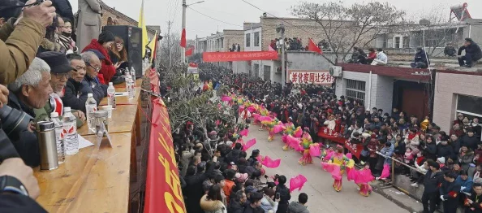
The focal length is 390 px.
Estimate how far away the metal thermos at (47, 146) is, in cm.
193.3
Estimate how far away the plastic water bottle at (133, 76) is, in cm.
604.7
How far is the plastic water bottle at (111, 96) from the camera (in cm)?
380.7
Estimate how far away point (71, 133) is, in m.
2.262
